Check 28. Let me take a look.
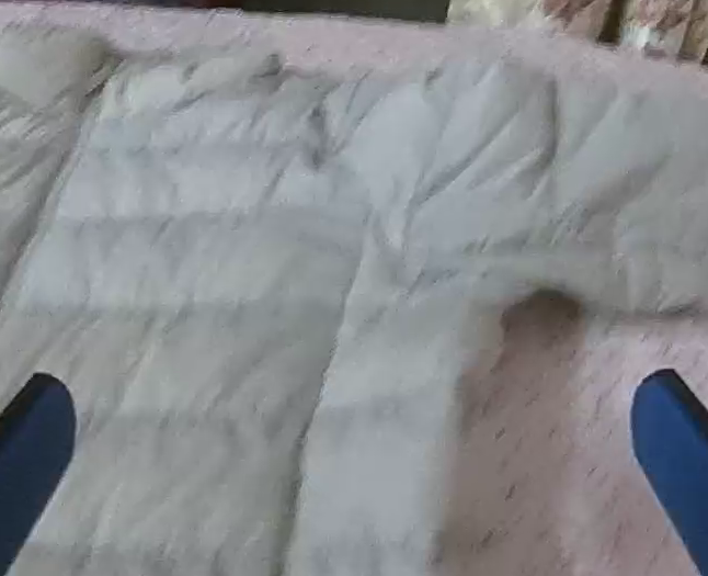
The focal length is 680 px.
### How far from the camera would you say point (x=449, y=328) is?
0.241 m

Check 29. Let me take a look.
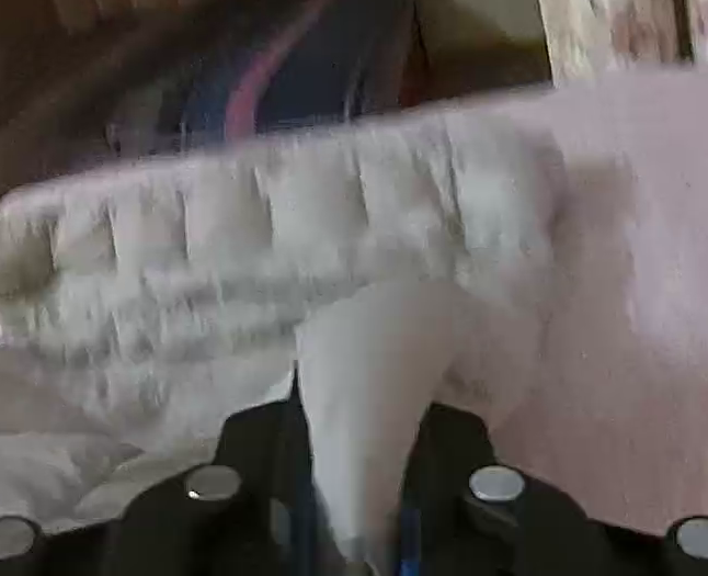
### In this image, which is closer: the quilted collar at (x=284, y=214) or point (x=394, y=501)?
point (x=394, y=501)

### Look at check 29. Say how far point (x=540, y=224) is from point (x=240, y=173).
0.196 m

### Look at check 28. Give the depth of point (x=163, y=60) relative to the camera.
0.376 m

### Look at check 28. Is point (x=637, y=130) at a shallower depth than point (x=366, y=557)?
no

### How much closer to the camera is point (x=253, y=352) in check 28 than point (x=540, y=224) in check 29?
0.108 m

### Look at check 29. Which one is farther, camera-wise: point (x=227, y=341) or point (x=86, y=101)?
point (x=86, y=101)

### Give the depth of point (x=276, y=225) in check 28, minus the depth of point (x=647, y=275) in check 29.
-0.069 m

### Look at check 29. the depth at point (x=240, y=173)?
0.435 m

